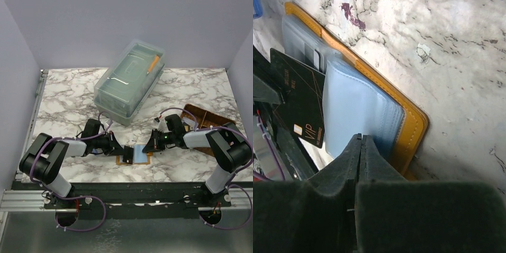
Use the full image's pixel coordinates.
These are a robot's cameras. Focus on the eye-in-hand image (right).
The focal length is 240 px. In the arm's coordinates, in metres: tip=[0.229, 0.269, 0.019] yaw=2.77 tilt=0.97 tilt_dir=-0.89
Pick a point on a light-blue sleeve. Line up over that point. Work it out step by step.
Light-blue sleeve: pixel (360, 104)
Spot straight below the gripper: (376, 135)
Offset right in the picture: about -0.006 m
Offset up in the picture: about 0.021 m
Picture right, in the arm's axes = (cos(yaw), sin(yaw)) = (cos(2.77), sin(2.77)) = (-0.932, 0.363)
Picture up, in the arm's axes = (-sin(yaw), cos(yaw)) = (-0.363, -0.932)
Move = offset right * picture right + offset up * picture up = -0.006 * (-0.932, 0.363) + 0.021 * (-0.363, -0.932) = (-0.002, -0.022) m
Goal = tip + move = (0.229, 0.269) + (-0.002, -0.022) = (0.227, 0.247) m
Length of the move = sqrt((-0.002)^2 + (-0.022)^2) = 0.022 m
Lined up already (within 0.02 m)? 0.022 >= 0.02, so no
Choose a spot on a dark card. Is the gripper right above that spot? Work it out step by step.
Dark card: pixel (302, 104)
Spot straight below the gripper: (376, 135)
Offset right in the picture: about -0.070 m
Offset up in the picture: about 0.003 m
Picture right, in the arm's axes = (cos(yaw), sin(yaw)) = (cos(2.77), sin(2.77)) = (-0.932, 0.363)
Picture up, in the arm's axes = (-sin(yaw), cos(yaw)) = (-0.363, -0.932)
Move = offset right * picture right + offset up * picture up = -0.070 * (-0.932, 0.363) + 0.003 * (-0.363, -0.932) = (0.064, -0.028) m
Goal = tip + move = (0.229, 0.269) + (0.064, -0.028) = (0.293, 0.241) m
Length of the move = sqrt(0.064^2 + (-0.028)^2) = 0.070 m
Lined up (within 0.02 m)? 0.070 >= 0.02, so no
